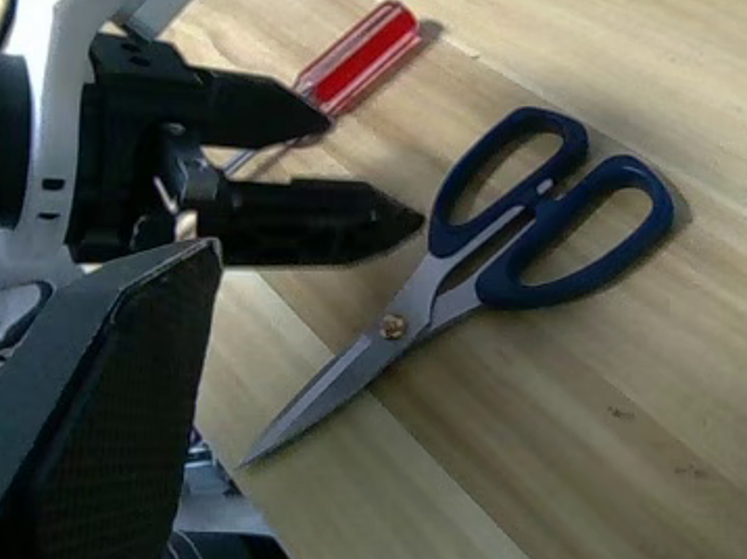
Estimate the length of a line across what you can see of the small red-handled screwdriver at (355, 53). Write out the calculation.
Physical size ≈ 2.6 cm
Edges: (342, 38), (379, 81)
Size in pixels = sqrt((379 - 342)^2 + (81 - 38)^2) = 57 px
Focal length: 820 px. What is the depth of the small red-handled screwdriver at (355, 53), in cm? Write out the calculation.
Depth = focal length * physical size / size in pixels = 820 * 2.6 / 57 = 37.4 cm
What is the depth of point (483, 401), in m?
0.278
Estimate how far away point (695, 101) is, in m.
0.329
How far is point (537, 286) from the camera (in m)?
0.292
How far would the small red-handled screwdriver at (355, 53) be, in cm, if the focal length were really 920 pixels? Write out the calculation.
Depth = focal length * physical size / size in pixels = 920 * 2.6 / 57 = 42.0 cm
